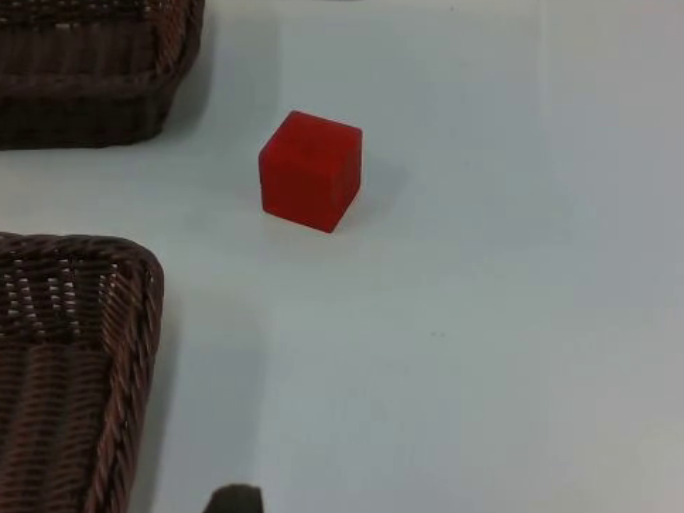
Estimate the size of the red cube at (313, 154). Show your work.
Real size ≈ 6.5 cm
Opposite edges: (295, 221), (324, 119)
Apparent size = √((324 - 295)² + (221 - 119)²) = 106 px
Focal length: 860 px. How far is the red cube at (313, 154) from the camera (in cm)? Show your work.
Distance = focal length × real size / apparent size = 860 × 6.5 / 106 = 52.7 cm
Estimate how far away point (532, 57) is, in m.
0.654
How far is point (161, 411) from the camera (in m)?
0.458
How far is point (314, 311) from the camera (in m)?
0.500
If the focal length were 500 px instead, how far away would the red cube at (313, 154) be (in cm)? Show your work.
Distance = focal length × real size / apparent size = 500 × 6.5 / 106 = 30.7 cm
